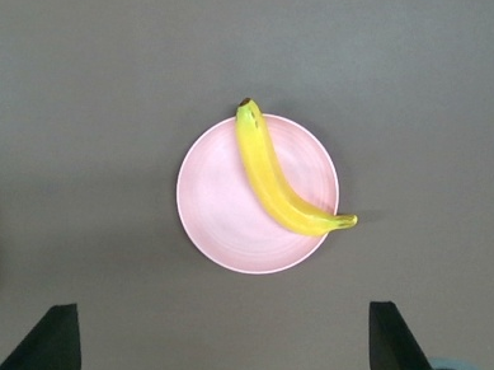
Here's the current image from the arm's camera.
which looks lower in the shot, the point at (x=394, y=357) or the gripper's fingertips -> In the shot, the point at (x=394, y=357) appears lower than the gripper's fingertips.
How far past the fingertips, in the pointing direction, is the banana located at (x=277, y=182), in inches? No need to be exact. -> Close to 16 in.
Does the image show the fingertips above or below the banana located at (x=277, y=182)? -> In the image, the fingertips are below the banana located at (x=277, y=182).
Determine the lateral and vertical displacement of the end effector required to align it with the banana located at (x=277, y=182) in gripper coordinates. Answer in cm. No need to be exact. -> Shift 4 cm to the right and 5 cm down.
